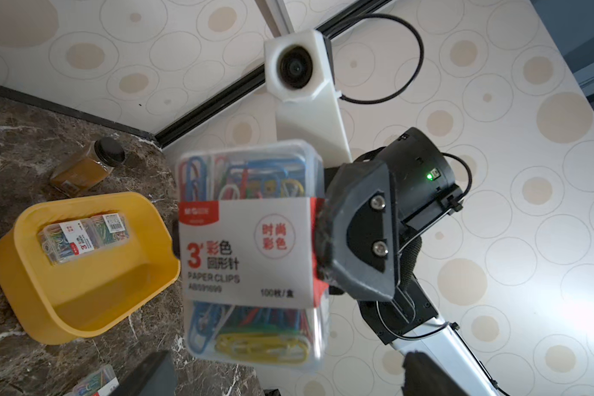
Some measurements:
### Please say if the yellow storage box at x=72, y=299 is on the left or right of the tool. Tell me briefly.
Relative to the gripper, the yellow storage box at x=72, y=299 is on the left.

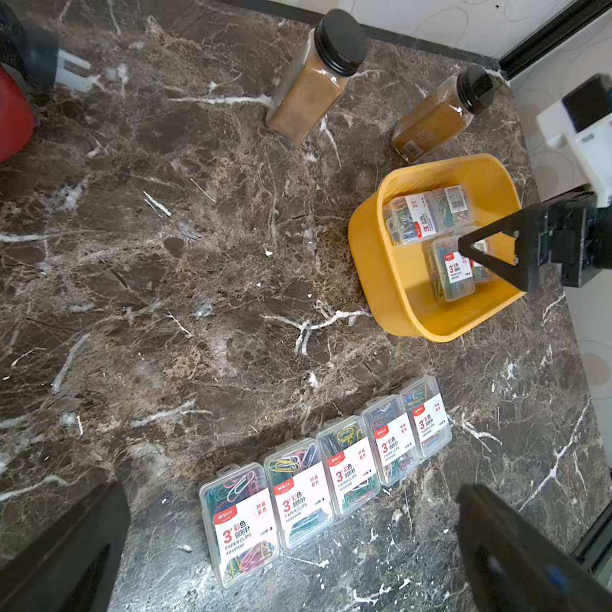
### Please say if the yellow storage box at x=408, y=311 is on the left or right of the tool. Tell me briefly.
Relative to the gripper, the yellow storage box at x=408, y=311 is on the right.

